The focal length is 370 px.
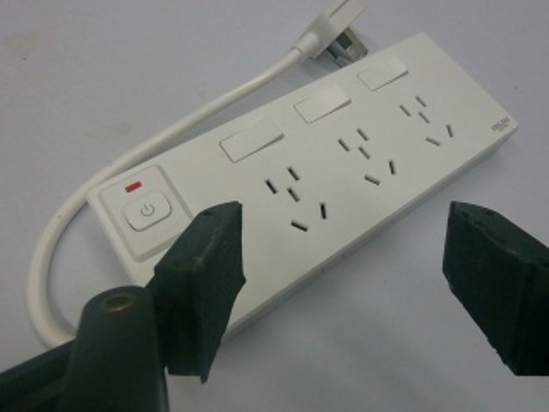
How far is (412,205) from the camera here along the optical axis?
18.0 cm

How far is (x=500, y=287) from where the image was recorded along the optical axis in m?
0.074

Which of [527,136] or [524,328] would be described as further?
[527,136]

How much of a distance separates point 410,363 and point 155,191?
140 millimetres

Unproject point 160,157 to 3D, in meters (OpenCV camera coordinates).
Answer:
(-0.053, -0.023, 0.180)

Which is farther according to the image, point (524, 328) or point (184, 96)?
point (184, 96)

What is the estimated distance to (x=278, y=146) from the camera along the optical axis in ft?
0.606

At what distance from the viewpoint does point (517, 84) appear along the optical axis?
0.246m

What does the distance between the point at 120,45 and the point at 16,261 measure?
0.139m

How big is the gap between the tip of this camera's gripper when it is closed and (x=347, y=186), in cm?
7.1

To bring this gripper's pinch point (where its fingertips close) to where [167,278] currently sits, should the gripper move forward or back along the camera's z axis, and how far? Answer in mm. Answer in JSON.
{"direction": "back", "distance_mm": 39}

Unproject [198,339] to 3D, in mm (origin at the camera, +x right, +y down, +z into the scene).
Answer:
(-14, 26, 73)

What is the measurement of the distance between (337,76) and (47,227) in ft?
0.539

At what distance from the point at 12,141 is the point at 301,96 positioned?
152mm

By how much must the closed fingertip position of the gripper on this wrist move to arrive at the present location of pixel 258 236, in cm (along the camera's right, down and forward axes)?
(-2.6, 0.7, 5.4)

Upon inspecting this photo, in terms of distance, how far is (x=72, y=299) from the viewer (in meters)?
0.175

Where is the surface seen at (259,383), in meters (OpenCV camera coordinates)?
(-0.006, 0.077, 0.163)

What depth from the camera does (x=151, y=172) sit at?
17.4cm

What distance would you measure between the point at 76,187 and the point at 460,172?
0.200 m

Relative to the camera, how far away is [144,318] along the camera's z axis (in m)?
0.065

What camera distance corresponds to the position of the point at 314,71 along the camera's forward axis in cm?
23.9

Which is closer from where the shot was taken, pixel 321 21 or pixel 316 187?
pixel 316 187

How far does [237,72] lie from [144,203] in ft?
0.366

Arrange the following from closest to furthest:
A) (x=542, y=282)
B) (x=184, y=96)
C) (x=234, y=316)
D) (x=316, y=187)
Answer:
(x=542, y=282) → (x=234, y=316) → (x=316, y=187) → (x=184, y=96)

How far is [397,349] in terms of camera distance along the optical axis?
171mm

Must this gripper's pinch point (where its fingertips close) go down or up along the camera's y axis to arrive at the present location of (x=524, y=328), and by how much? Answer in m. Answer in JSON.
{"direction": "down", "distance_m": 0.017}

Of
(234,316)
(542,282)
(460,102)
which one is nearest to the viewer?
(542,282)
